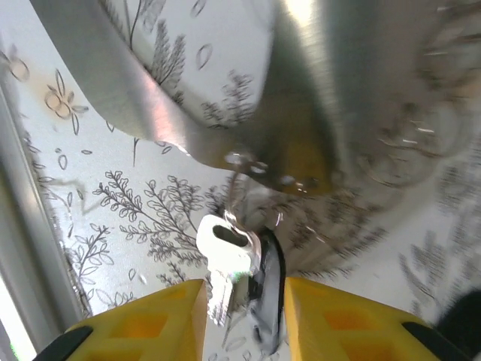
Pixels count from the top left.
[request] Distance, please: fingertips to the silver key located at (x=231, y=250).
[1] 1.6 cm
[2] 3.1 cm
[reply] 1
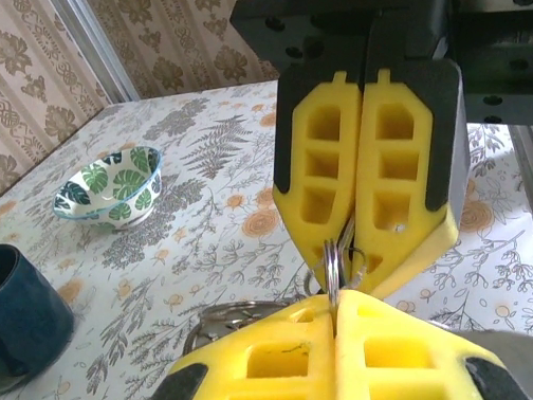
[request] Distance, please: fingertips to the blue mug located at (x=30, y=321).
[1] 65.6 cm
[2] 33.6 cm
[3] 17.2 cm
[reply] 2
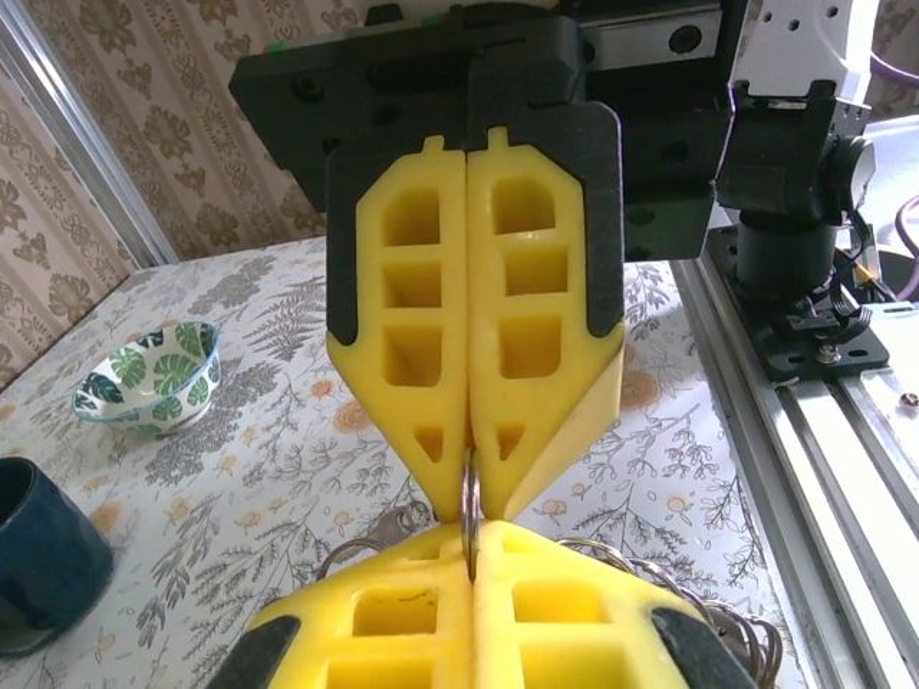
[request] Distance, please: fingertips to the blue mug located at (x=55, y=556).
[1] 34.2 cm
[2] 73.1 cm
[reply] 1
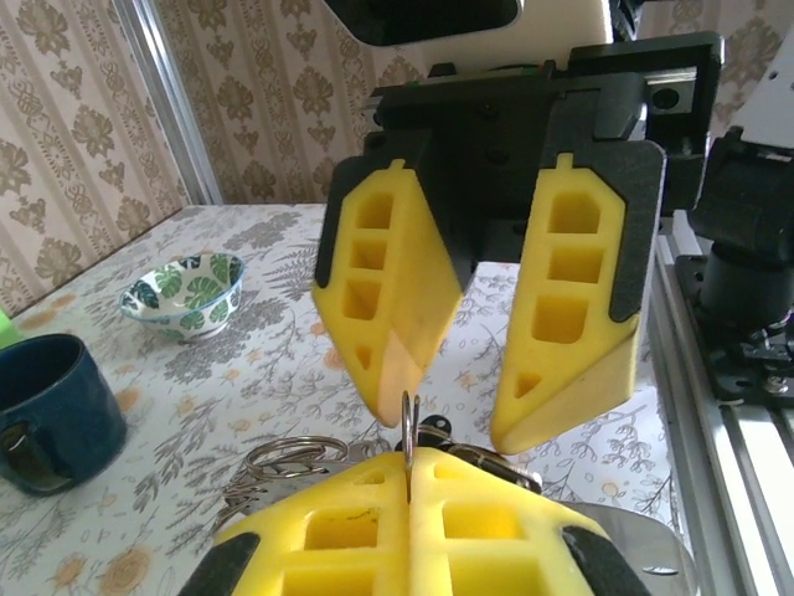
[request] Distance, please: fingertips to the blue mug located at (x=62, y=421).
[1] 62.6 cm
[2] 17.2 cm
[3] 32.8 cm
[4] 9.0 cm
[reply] 3
